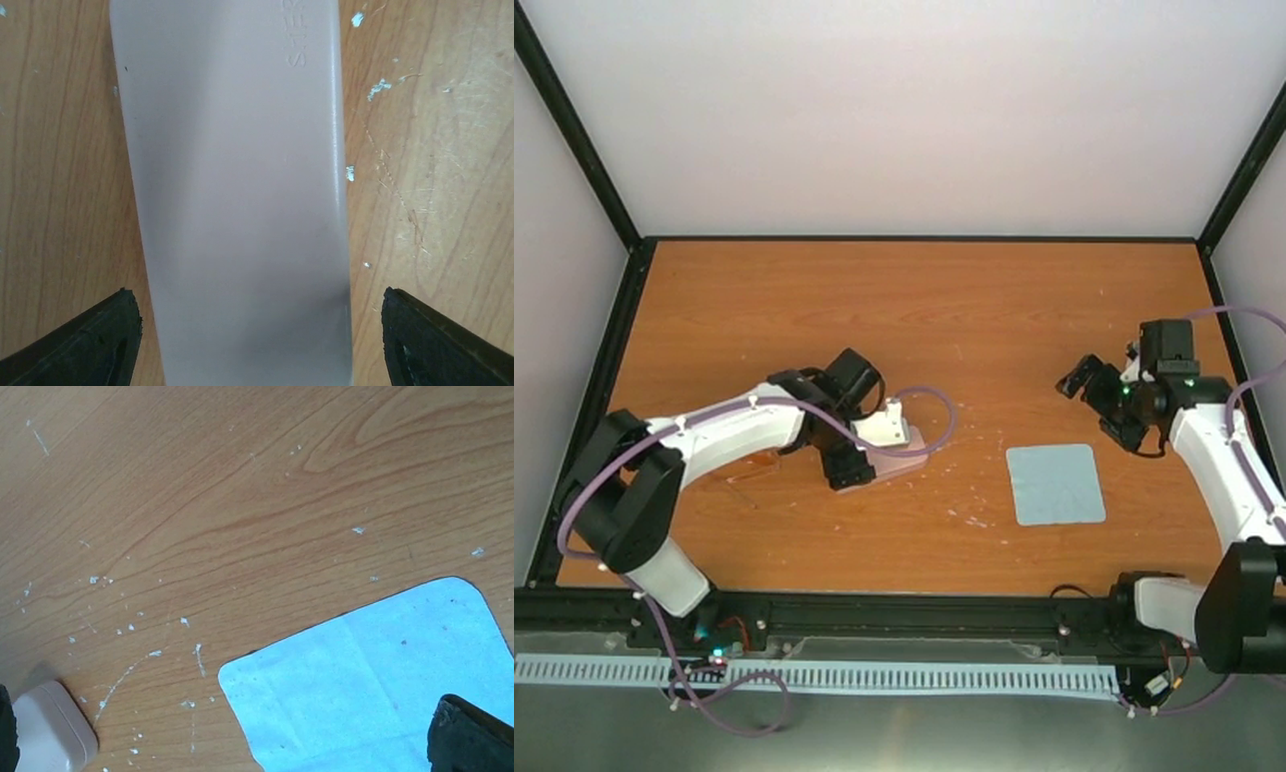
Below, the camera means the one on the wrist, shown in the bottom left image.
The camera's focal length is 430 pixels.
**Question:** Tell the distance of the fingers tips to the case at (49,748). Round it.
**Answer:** 10 inches away.

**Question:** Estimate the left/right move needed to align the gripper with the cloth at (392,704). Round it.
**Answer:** For the cloth at (392,704): 3 inches to the right.

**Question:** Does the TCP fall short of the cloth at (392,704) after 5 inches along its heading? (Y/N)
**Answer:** N.

